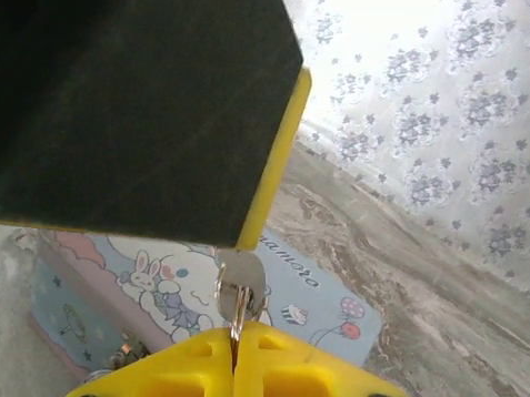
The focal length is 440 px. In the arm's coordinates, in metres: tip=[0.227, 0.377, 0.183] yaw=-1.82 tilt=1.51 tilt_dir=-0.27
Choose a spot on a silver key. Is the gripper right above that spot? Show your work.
Silver key: pixel (240, 289)
Where the gripper would land: (233, 348)
Offset right in the picture: about -0.002 m
Offset up in the picture: about 0.008 m
Picture right, in the arm's axes = (cos(yaw), sin(yaw)) = (cos(-1.82), sin(-1.82)) = (-0.247, -0.969)
Picture up, in the arm's axes = (-sin(yaw), cos(yaw)) = (0.969, -0.247)
Move = offset right * picture right + offset up * picture up = -0.002 * (-0.247, -0.969) + 0.008 * (0.969, -0.247) = (0.008, 0.000) m
New position = tip + move = (0.227, 0.377) + (0.008, 0.000) = (0.235, 0.377) m
Distance to move = sqrt(0.008^2 + 0.000^2) = 0.008 m
Lined up (within 0.02 m)? 0.008 < 0.02, so yes
